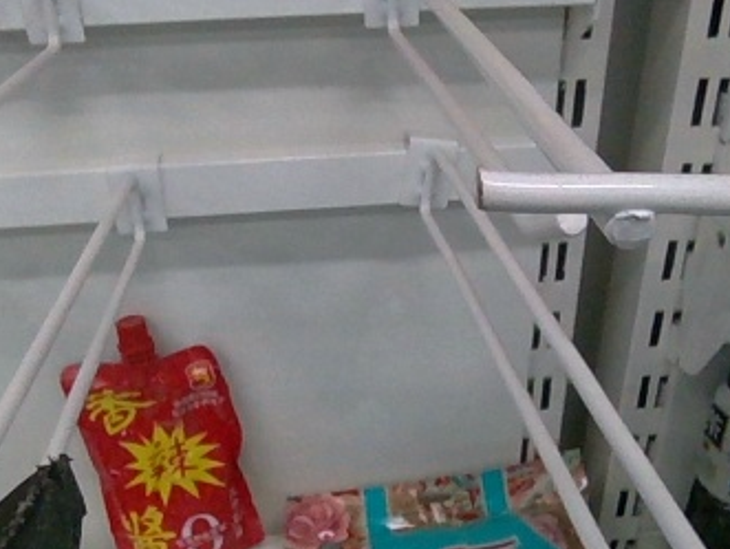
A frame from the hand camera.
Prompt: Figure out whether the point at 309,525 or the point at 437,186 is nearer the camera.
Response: the point at 437,186

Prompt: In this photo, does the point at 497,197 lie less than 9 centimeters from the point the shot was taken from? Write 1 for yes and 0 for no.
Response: 0

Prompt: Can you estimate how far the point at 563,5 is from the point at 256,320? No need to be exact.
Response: approximately 24 centimeters

